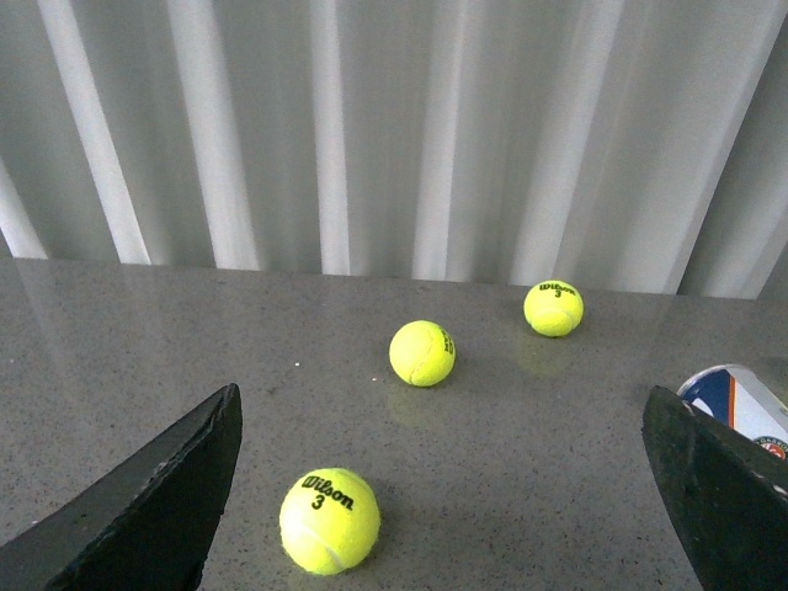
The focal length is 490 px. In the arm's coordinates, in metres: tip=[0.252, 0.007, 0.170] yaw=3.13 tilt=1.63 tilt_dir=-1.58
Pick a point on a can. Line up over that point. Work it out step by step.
Can: pixel (729, 393)
Where the gripper would land: below the picture
Gap right in the picture ≈ 0.247 m
Gap up in the picture ≈ 0.213 m
Picture right, in the arm's axes = (cos(yaw), sin(yaw)) = (cos(3.13), sin(3.13)) = (-1.000, 0.012)
Picture up, in the arm's axes = (-sin(yaw), cos(yaw)) = (-0.012, -1.000)
Move = gap right * picture right + gap up * picture up = 0.247 * (-1.000, 0.012) + 0.213 * (-0.012, -1.000) = (-0.250, -0.210) m
Goal = tip + move = (0.252, 0.007) + (-0.250, -0.210) = (0.002, -0.203) m
Distance to move = sqrt((-0.250)^2 + (-0.210)^2) = 0.326 m
Lined up to begin with (within 0.02 m)? 0.326 >= 0.02, so no
